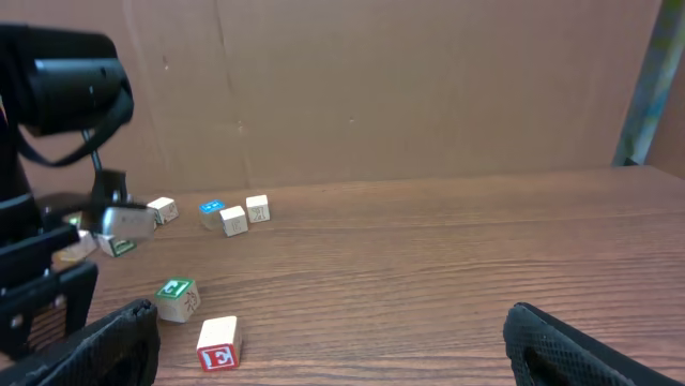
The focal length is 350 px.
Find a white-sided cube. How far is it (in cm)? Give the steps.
Pixel: (177, 296)
Opposite edges: (177, 278), (177, 321)
Span in pixels = 321 - 278 = 43 px
True span ~ 4.2 cm
Distance from the camera = focal length * true span / span in pixels = 350 * 4.2 / 43 = 34.2 cm
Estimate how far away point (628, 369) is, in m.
0.061
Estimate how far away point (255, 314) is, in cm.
35.3
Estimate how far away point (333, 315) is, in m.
0.346
